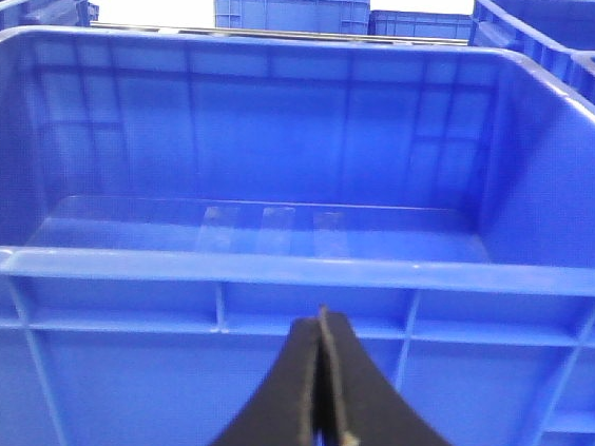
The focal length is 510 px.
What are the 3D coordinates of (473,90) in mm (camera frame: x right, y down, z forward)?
(149, -113, 433)

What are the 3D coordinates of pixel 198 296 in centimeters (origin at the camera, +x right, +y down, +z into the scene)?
(-3.3, 2.5, 17.4)

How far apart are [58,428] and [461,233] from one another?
35.8 centimetres

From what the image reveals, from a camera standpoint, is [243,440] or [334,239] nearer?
[243,440]

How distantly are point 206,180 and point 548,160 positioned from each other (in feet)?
0.953

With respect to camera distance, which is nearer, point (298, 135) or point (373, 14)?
point (298, 135)

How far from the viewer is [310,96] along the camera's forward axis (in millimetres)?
438

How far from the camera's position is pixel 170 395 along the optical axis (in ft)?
0.671

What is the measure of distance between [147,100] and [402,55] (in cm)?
21.8

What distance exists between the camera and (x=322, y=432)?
0.099m

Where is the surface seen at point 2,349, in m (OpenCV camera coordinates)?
(-0.104, 0.045, 0.190)

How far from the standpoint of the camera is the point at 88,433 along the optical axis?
216 millimetres

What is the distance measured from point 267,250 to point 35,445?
0.241 metres

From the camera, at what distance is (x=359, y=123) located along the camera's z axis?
0.450m

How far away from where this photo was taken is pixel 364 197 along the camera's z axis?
0.489 metres

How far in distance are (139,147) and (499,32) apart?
1.320 feet

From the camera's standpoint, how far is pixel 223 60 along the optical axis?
42.5 centimetres

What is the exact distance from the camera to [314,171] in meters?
0.476

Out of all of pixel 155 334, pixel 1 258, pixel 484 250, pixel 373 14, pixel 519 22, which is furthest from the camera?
pixel 373 14

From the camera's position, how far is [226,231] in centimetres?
45.7

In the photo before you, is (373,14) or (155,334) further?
(373,14)

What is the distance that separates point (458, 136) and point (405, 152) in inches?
1.89

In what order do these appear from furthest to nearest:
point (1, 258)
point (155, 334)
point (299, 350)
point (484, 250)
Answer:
point (484, 250), point (155, 334), point (1, 258), point (299, 350)
